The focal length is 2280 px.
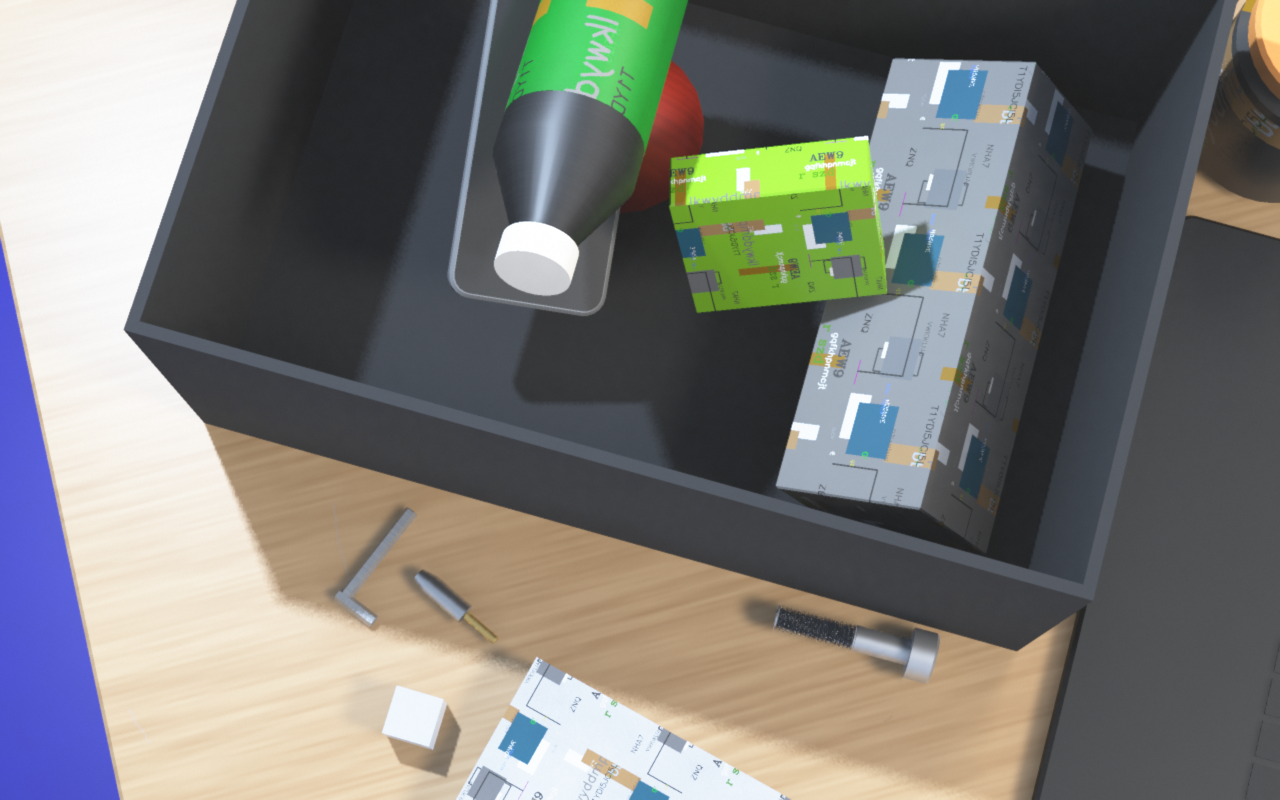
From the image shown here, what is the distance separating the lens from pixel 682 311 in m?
1.046

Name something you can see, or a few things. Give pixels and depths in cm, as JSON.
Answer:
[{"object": "hex key", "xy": [369, 567], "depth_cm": 101.7}, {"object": "plug", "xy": [450, 602], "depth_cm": 100.9}]

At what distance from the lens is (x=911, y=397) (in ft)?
3.117

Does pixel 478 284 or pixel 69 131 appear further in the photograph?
pixel 69 131

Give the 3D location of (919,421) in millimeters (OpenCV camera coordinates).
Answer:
(116, 9, 944)

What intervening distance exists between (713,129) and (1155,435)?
0.246m

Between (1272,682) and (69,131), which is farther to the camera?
(69,131)

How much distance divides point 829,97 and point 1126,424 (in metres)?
0.271

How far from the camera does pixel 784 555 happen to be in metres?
0.944

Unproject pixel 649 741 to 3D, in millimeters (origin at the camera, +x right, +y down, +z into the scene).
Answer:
(4, 147, 984)

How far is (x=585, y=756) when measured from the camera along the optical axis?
0.982m

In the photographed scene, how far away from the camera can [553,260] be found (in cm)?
85.6

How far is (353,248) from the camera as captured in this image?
1.052 metres

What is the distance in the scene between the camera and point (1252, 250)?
104.5 centimetres

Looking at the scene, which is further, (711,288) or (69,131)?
(69,131)

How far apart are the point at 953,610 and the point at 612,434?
0.584 feet

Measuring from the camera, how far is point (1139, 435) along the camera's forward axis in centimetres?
102.5

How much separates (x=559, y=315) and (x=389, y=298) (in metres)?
0.078
